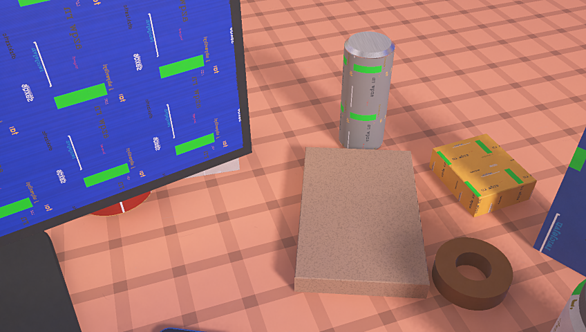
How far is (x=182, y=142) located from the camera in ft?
1.529

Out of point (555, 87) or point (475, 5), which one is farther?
point (475, 5)

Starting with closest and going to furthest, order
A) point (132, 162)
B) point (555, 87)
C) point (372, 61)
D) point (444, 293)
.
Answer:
point (132, 162) < point (444, 293) < point (372, 61) < point (555, 87)

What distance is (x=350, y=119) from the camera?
0.605m

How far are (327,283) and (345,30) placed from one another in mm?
506

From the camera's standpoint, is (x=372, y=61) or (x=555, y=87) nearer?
(x=372, y=61)

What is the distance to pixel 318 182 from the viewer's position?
568mm

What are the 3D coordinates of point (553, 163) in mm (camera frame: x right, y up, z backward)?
(299, 3, -619)

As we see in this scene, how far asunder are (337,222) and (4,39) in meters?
0.321

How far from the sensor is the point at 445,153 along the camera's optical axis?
59.1cm

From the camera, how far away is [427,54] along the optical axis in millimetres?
806

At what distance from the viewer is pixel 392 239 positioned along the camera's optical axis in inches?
20.01

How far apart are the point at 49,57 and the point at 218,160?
0.587ft

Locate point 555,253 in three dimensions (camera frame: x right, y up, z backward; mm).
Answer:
(249, -83, -510)

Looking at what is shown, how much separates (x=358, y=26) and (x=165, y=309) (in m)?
0.574

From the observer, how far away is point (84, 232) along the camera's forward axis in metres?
0.548

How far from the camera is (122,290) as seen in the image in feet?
1.624
